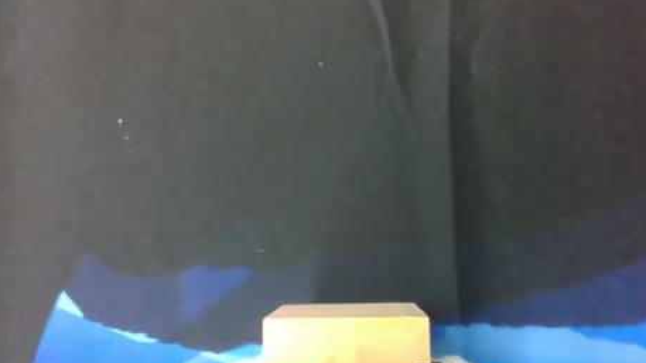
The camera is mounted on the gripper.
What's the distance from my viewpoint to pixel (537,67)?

0.321 m.

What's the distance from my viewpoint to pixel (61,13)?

0.333 m.

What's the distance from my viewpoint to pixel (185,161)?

0.319 m.

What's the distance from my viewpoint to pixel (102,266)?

0.312 m.

